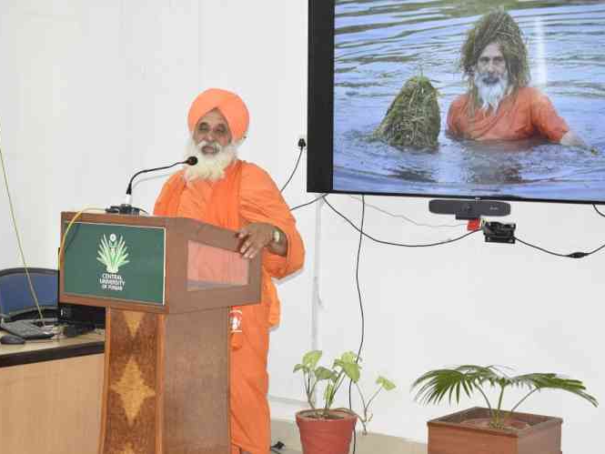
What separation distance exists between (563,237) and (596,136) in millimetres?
503

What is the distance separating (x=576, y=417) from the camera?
4.21 meters

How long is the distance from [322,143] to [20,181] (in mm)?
2050

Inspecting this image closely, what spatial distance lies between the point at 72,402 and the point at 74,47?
2926 mm

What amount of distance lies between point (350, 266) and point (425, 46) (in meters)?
1.16

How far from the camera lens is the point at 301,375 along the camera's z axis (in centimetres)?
502

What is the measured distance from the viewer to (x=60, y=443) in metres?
3.56

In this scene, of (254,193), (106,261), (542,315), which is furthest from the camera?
(542,315)

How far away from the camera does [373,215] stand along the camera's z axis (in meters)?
4.77

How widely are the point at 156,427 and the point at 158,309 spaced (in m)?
0.31

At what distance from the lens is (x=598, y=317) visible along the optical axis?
4154 millimetres

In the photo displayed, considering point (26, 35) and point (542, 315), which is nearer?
point (542, 315)

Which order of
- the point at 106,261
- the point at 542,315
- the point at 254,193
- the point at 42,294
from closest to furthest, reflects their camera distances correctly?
the point at 106,261 < the point at 254,193 < the point at 542,315 < the point at 42,294

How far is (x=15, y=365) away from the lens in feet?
11.1

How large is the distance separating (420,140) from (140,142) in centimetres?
200

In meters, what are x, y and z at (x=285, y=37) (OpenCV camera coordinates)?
(-0.09, -0.98, 5.05)

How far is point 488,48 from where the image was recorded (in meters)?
4.18

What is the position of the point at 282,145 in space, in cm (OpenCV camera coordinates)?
(-10, -43, 508)

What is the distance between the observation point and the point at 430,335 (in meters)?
4.58

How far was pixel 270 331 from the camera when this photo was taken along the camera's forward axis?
5178mm

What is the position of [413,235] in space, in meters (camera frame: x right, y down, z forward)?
(0.53, 0.04, 4.64)

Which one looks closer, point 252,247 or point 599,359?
point 252,247
